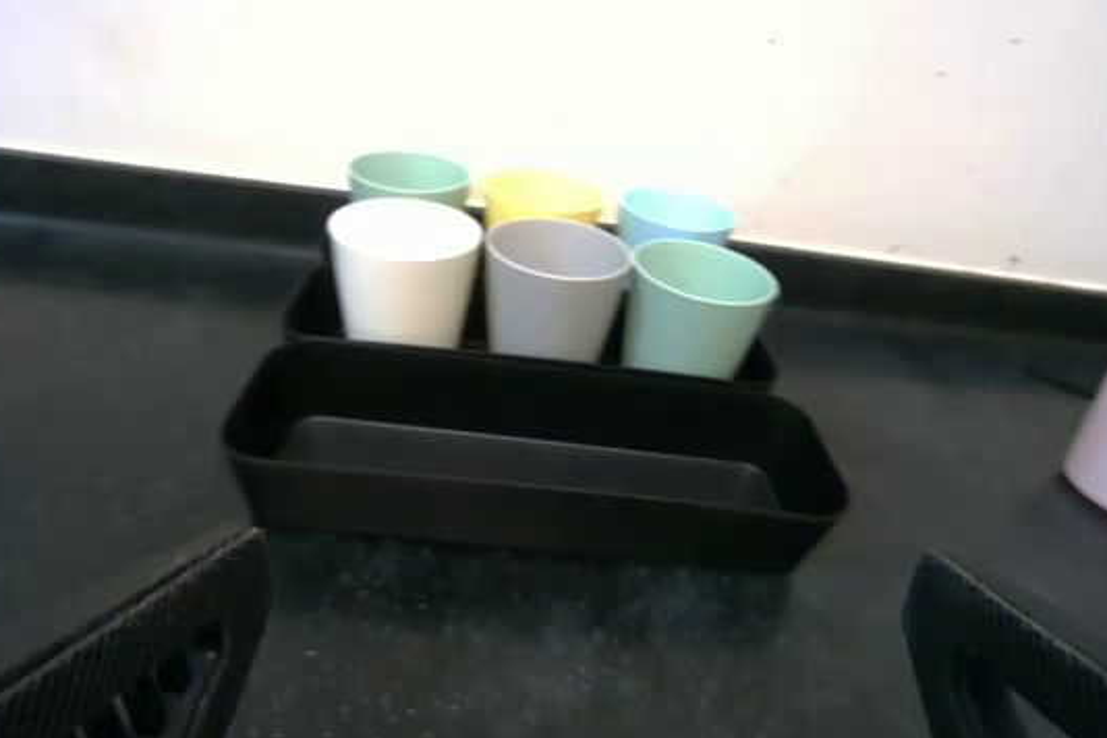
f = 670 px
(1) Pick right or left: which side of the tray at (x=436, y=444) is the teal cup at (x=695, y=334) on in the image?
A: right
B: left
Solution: A: right
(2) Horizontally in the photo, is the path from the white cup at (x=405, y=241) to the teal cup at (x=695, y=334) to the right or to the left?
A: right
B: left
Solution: A: right
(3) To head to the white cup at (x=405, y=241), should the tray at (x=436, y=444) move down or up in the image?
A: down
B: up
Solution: B: up
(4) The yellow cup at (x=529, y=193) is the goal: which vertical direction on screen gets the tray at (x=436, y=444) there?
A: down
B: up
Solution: B: up
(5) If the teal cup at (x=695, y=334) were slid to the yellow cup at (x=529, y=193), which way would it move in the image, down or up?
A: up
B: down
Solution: A: up
